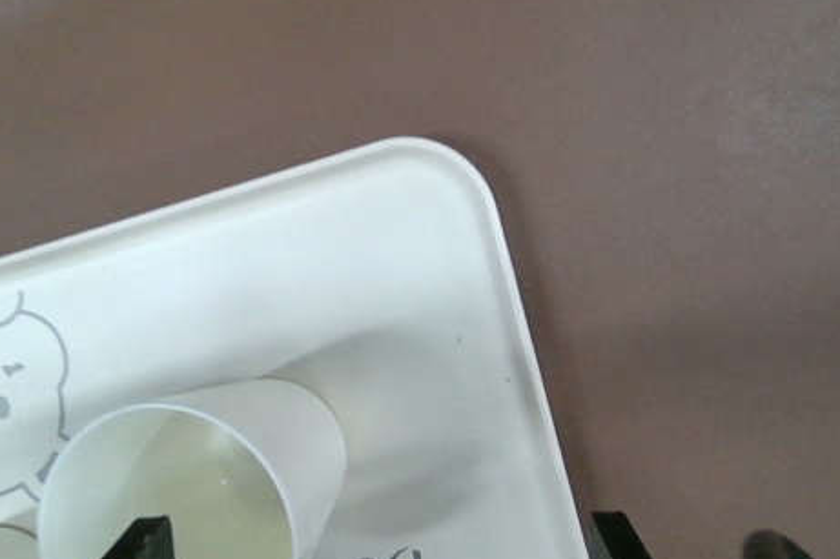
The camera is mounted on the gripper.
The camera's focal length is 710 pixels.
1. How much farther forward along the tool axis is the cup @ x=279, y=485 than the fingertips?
About 2.9 cm along the axis.
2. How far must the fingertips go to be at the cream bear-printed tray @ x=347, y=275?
approx 11.6 cm
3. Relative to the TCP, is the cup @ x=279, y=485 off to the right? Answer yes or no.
no
